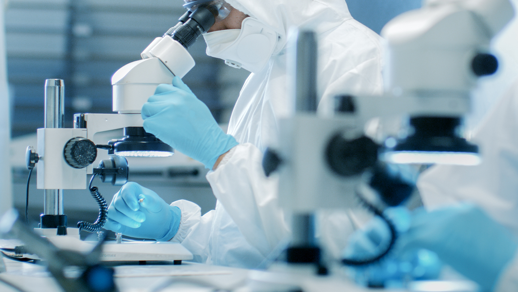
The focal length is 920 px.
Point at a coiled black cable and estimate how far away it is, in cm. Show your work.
Pixel: (389, 245)
Edges: (368, 265), (380, 210)
Span in pixels = √((380 - 368)² + (265 - 210)²) = 56 px
Physical span ≈ 5.5 cm
Distance from the camera = focal length · physical span / span in pixels = 920 · 5.5 / 56 = 90.4 cm
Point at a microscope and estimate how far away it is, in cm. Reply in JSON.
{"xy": [410, 93], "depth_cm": 84.8}
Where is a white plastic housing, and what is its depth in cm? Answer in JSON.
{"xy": [445, 36], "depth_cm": 82.6}
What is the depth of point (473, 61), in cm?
84.3
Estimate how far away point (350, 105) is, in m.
0.885
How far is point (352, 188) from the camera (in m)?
0.882
